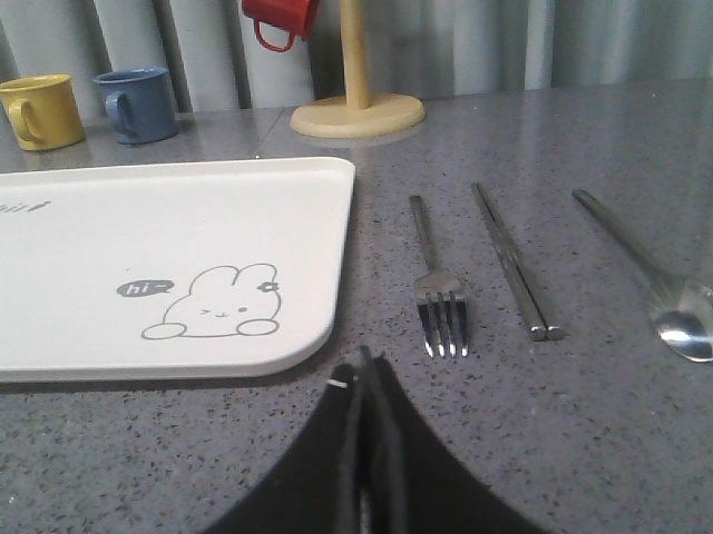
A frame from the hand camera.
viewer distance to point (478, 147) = 0.487 metres
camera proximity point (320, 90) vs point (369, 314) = point (369, 314)
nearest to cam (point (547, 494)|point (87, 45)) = point (547, 494)
